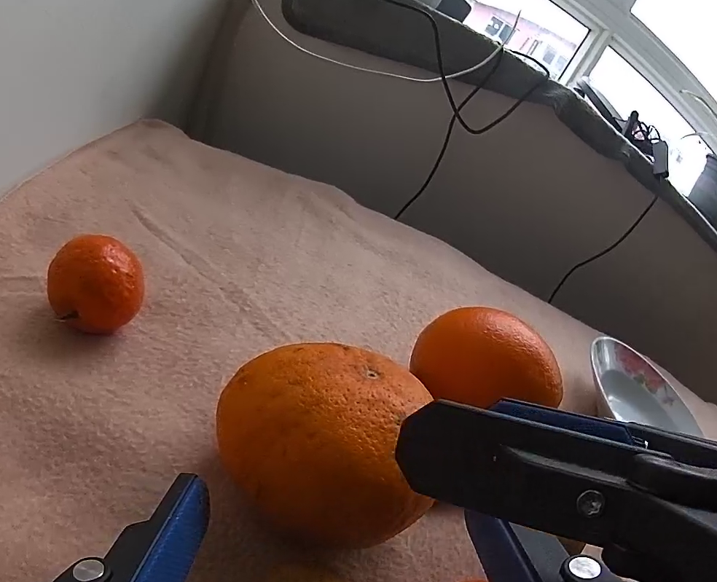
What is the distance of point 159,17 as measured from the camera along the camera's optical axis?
26.3 cm

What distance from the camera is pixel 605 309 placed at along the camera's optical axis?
57.6cm

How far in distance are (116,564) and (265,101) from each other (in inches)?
18.53

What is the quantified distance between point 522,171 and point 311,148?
23.7 cm

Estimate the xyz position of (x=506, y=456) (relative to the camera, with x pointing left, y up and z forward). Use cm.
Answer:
(-2.6, -2.8, 7.0)

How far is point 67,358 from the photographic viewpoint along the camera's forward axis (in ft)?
0.459

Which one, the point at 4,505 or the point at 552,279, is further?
the point at 552,279

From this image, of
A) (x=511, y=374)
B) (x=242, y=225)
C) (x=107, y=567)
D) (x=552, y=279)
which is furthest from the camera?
(x=552, y=279)

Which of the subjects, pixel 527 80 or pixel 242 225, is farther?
pixel 527 80

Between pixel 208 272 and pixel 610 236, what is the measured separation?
1.671 ft

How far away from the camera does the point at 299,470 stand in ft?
0.346

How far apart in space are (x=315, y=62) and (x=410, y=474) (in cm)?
45.2

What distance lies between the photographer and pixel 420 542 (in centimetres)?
14.6

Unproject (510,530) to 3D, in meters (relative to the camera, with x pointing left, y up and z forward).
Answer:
(-0.033, -0.049, 0.080)

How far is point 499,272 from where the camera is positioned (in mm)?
548

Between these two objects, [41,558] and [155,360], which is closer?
[41,558]

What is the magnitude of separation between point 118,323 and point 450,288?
23.0 cm

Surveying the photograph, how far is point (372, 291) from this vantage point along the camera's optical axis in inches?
10.71

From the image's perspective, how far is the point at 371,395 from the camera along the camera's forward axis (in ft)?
0.395

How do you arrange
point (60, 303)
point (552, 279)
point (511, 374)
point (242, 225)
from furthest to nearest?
1. point (552, 279)
2. point (242, 225)
3. point (511, 374)
4. point (60, 303)

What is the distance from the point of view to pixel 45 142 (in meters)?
0.198

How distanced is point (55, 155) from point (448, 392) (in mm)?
256

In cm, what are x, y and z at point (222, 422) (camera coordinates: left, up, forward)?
(3.9, -3.7, 12.0)
